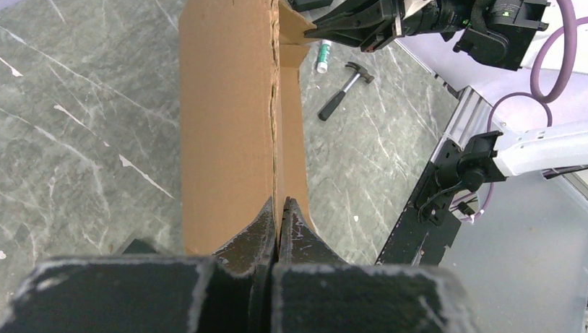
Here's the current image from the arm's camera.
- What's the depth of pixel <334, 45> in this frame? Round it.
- 0.67 metres
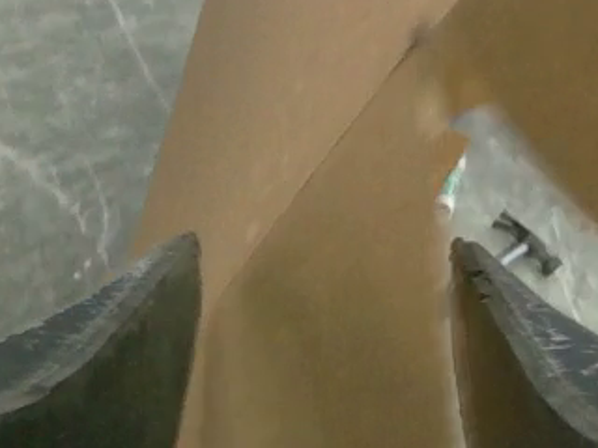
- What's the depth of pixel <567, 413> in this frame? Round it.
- 0.07 metres
